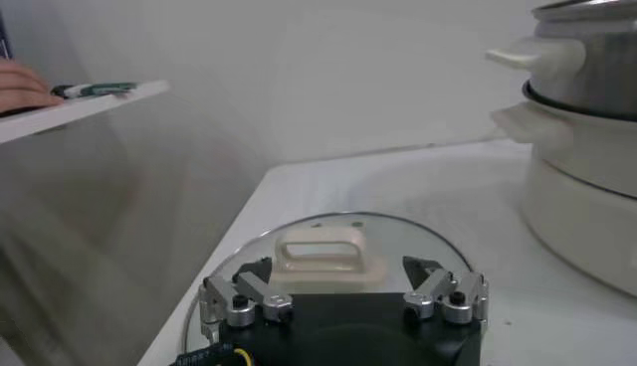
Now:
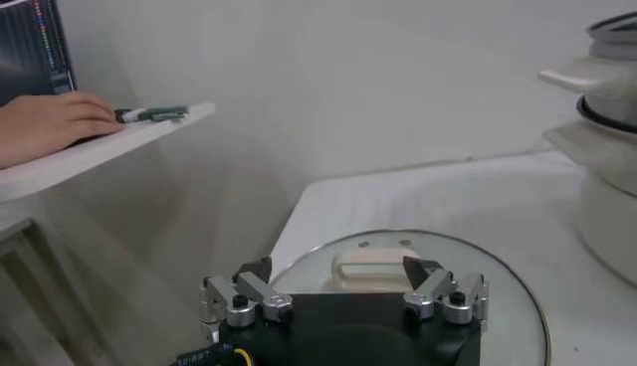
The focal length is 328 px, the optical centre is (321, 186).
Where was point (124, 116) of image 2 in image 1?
[66, 91]
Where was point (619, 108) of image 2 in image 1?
[557, 88]
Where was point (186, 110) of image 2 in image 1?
[134, 86]
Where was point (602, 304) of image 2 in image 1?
[538, 281]
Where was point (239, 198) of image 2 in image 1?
[200, 183]
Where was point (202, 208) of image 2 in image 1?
[161, 193]
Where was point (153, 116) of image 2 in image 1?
[95, 90]
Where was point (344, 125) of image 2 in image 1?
[307, 109]
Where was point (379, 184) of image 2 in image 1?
[340, 169]
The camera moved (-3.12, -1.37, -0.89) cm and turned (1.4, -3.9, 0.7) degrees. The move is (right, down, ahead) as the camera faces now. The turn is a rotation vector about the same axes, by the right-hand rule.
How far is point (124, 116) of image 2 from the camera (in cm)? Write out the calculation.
Same point in image 1: (66, 91)
Lens distortion: small
With the camera's turn undone = (66, 91) rotated by (-1.4, 3.9, -0.7) degrees = (101, 107)
Shift in x = 101 − 124 = -23 px
Pixels from centre = 101 − 321 = -220 px
Depth = (focal length × move right − pixels from centre × move ahead) / shift = (328 × (-3.12) − (-220) × (-0.89)) / (-23) = (-1023.36 − 195.8) / (-23) = -1219.16 / (-23) = 53.0 cm
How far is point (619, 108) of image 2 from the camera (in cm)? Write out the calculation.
Same point in image 1: (557, 88)
Lens distortion: small
With the camera's turn undone = (557, 88) rotated by (-1.4, 3.9, -0.7) degrees = (589, 89)
Shift in x = 589 − 619 = -30 px
Pixels from centre = 589 − 321 = 268 px
Depth = (focal length × move right − pixels from centre × move ahead) / shift = (328 × (-3.12) − 268 × (-0.89)) / (-30) = (-1023.36 − (-238.52)) / (-30) = -784.84 / (-30) = 26.2 cm
